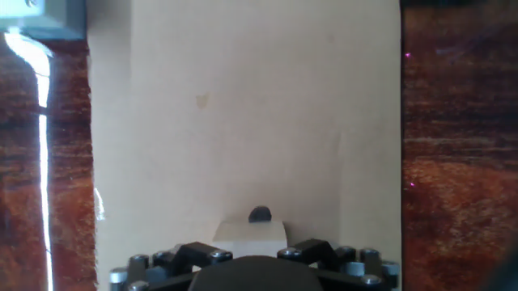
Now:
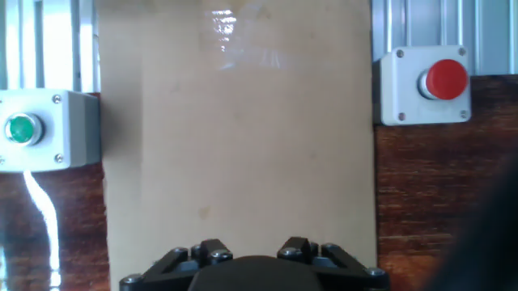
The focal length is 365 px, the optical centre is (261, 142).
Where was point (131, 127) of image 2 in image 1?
[119, 0]
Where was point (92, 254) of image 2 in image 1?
[74, 144]
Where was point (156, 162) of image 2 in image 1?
[147, 41]
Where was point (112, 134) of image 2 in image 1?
[98, 8]
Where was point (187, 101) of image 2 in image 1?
out of view
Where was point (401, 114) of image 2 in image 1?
out of view
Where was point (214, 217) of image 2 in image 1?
[210, 108]
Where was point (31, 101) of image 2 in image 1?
out of view
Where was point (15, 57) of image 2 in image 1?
out of view
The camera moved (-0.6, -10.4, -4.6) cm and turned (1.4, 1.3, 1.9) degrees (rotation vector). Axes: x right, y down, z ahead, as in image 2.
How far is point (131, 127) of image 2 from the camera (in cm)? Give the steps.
Match in image 1: (119, 0)
Lens distortion: small
Without the rotation = (119, 0) rotated by (-1.4, -1.3, -1.9) degrees = (106, 14)
Disparity in y = 14 - 127 = -113 px
Pixels from centre = 14 - 142 = -128 px
Depth = (focal length * move down - pixels from centre * move ahead) / disparity = (365 * (-10.4) - (-128) * (-4.6)) / (-113) = (-3796 - 588.8) / (-113) = -4384.8 / (-113) = 38.8 cm
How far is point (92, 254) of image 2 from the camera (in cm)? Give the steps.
Match in image 1: (74, 144)
Lens distortion: small
Without the rotation = (74, 144) rotated by (-1.4, -1.3, -1.9) degrees = (64, 159)
Disparity in y = 159 - 254 = -95 px
Pixels from centre = 159 - 142 = 17 px
Depth = (focal length * move down - pixels from centre * move ahead) / disparity = (365 * (-10.4) - 17 * (-4.6)) / (-95) = (-3796 - (-78.2)) / (-95) = -3717.8 / (-95) = 39.1 cm
